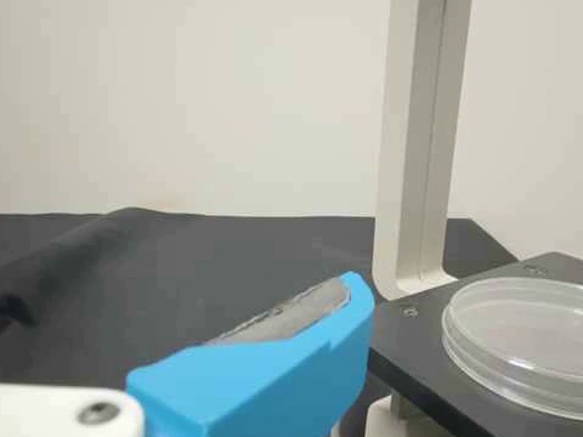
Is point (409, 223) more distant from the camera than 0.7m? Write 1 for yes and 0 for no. 0
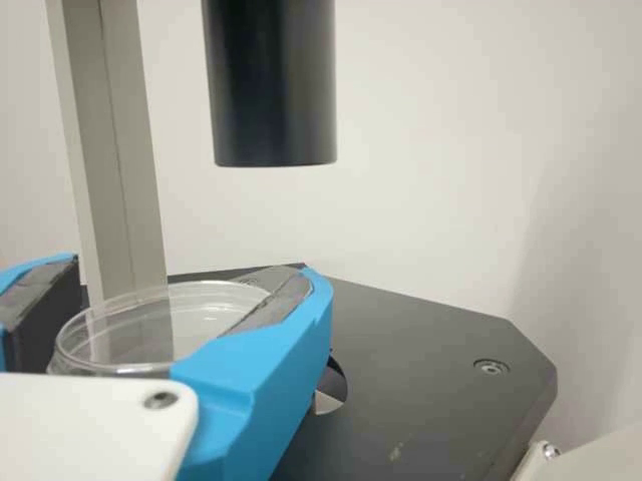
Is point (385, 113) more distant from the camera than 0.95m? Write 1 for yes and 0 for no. 0
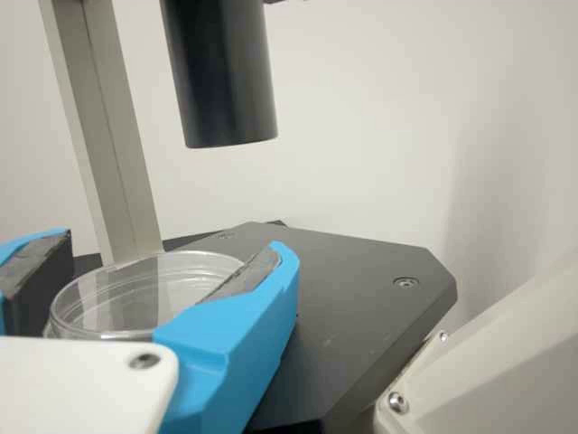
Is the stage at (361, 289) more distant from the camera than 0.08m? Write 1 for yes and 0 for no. 1
